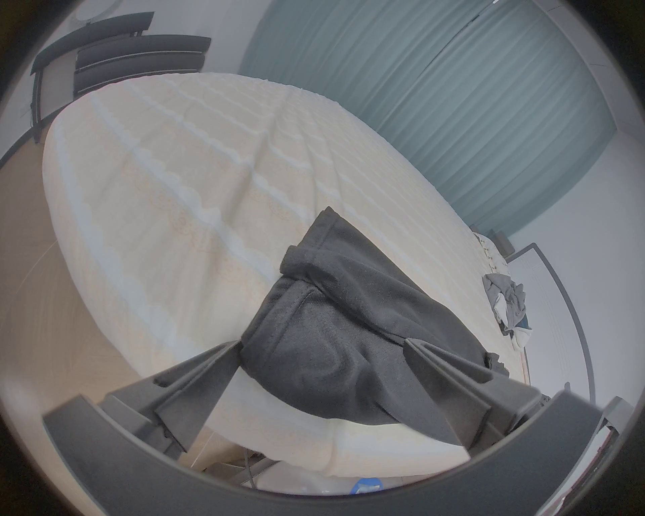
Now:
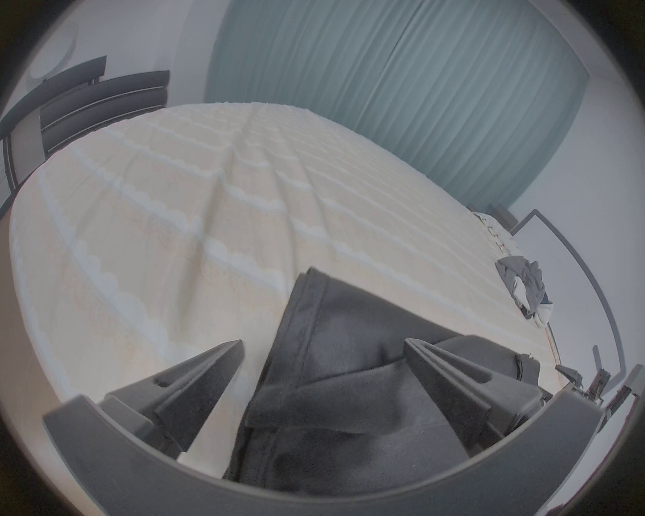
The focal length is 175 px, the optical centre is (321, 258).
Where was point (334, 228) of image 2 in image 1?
[346, 195]
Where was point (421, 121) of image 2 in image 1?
[442, 137]
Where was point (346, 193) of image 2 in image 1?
[359, 176]
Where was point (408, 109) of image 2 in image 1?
[432, 123]
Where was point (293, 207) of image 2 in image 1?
[317, 172]
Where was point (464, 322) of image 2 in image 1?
[441, 300]
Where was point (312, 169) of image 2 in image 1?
[335, 151]
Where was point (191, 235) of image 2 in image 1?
[244, 166]
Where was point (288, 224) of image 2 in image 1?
[313, 181]
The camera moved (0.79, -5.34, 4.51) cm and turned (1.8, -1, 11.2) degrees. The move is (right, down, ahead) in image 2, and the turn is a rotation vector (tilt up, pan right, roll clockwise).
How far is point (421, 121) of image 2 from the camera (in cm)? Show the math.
Same point in image 1: (442, 137)
Lens distortion: too large to triangulate
Depth by eye ≈ 104.4 cm
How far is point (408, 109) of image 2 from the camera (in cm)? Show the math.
Same point in image 1: (432, 123)
Lens distortion: too large to triangulate
Depth by eye ≈ 101.6 cm
